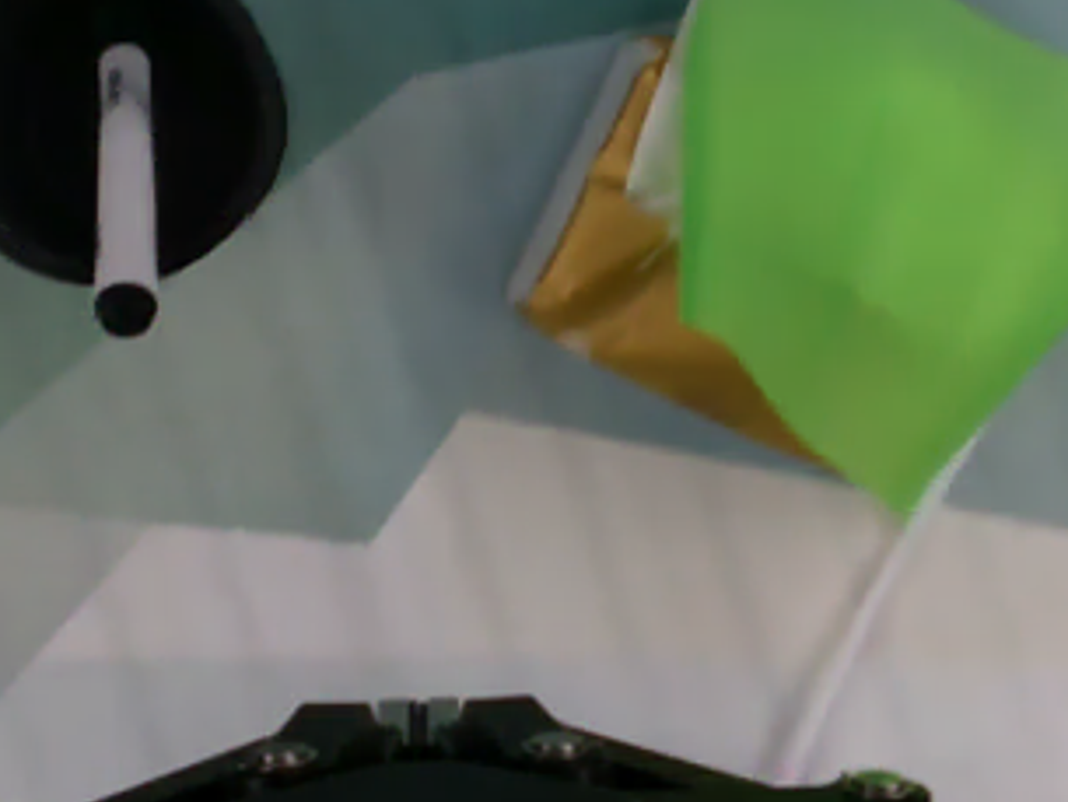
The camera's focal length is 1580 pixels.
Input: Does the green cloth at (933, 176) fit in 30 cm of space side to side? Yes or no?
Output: yes
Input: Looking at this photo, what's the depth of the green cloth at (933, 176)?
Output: Approximately 461 mm.
